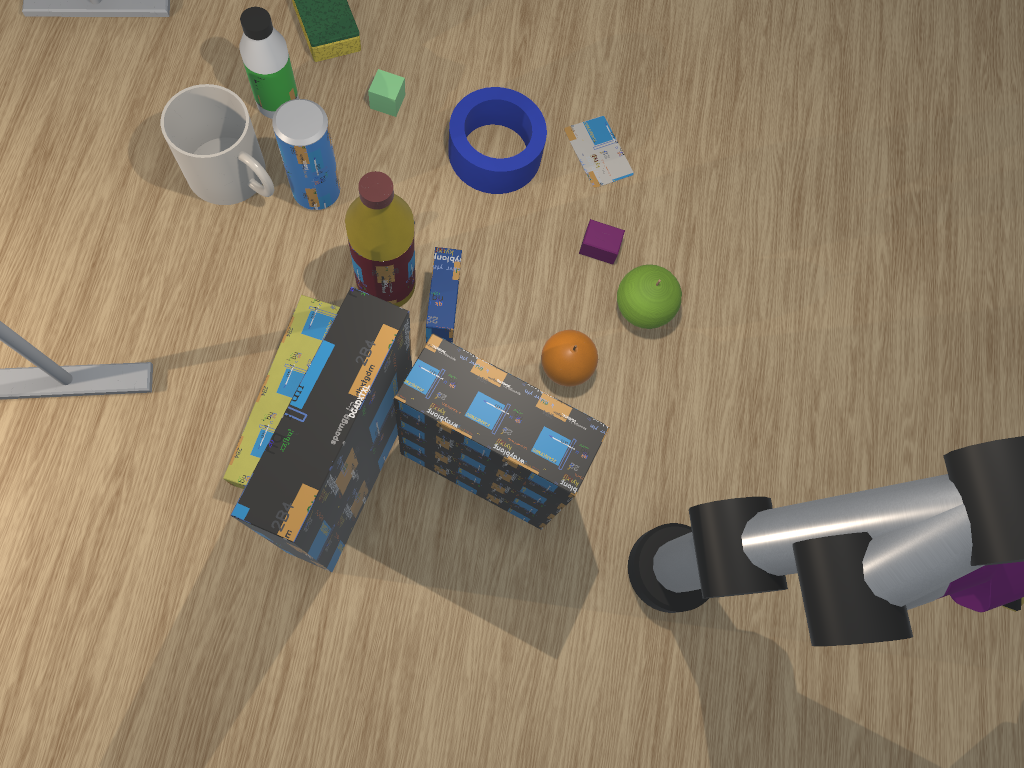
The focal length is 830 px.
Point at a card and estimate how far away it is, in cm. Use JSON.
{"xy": [598, 151], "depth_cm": 98.7}
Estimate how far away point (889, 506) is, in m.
0.55
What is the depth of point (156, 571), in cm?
80.0
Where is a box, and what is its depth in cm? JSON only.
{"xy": [443, 293], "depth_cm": 84.1}
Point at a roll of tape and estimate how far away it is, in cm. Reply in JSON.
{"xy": [502, 114], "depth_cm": 96.5}
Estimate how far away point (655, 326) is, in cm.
89.4
